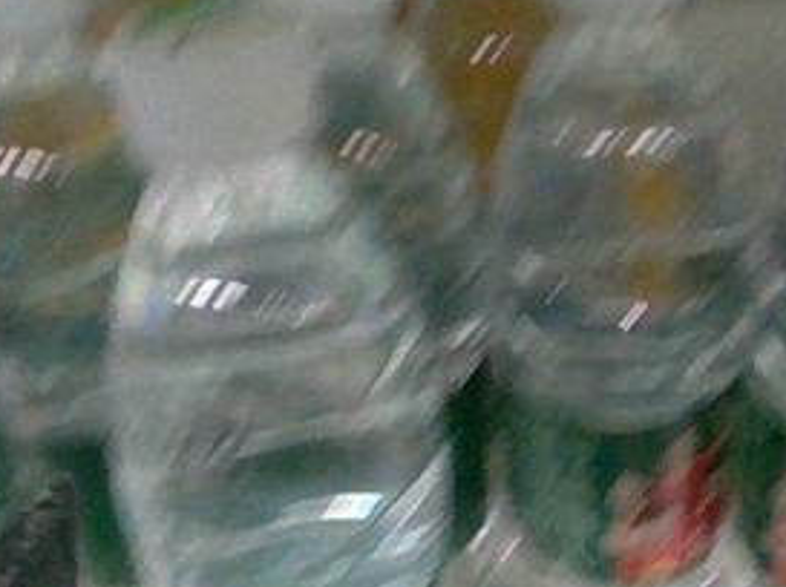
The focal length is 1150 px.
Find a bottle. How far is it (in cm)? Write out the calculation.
Pixel: (277, 438)
Opposite edges: (120, 473), (442, 451)
Size in the image = sqrt((442 - 120)^2 + (473 - 451)^2) = 323 px
Real size ≈ 5.9 cm
Distance = focal length * real size / size in the image = 1150 * 5.9 / 323 = 21.0 cm
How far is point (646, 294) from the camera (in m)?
0.250
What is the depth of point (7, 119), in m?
0.253
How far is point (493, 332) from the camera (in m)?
0.276
